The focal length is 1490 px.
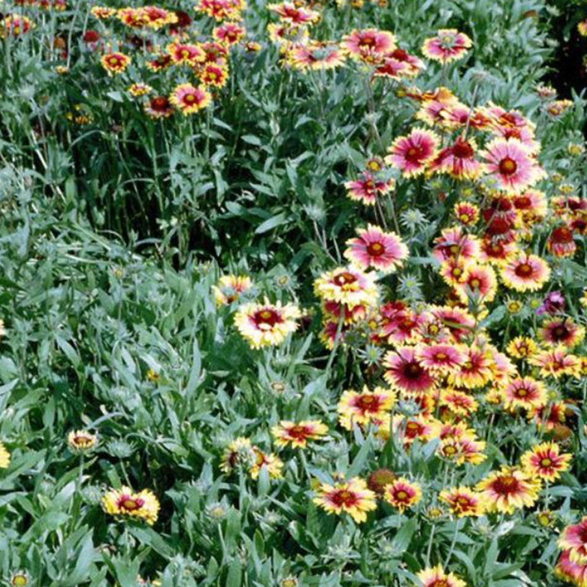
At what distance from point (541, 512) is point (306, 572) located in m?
0.43

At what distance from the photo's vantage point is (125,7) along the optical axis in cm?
354

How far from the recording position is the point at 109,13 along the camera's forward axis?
335cm

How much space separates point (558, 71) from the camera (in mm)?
3959

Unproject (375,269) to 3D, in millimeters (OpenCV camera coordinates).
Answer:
(159, -47, 2873)

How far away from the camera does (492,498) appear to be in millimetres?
2464

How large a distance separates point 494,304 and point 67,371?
0.86m

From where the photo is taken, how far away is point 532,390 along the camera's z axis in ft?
8.96

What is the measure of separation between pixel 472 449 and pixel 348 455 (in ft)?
0.70

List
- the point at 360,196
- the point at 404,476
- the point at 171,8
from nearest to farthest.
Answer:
1. the point at 404,476
2. the point at 360,196
3. the point at 171,8

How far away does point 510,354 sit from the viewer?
9.42 feet

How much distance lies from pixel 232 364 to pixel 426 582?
25.4 inches

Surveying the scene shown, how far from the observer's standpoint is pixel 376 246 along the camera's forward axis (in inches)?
114

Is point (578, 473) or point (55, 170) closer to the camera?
point (578, 473)

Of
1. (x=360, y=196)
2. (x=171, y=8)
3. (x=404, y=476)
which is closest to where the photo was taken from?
(x=404, y=476)

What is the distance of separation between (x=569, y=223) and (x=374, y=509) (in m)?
0.96

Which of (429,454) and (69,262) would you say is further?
(69,262)

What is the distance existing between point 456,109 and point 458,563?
1038mm

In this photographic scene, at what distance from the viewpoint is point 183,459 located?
2.60 m

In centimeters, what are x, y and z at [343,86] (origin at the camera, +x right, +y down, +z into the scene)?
(11, -45, 324)

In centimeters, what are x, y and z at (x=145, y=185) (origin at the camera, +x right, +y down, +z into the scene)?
(-33, -24, 333)

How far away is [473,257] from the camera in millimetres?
2941

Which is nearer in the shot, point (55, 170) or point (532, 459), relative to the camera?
point (532, 459)
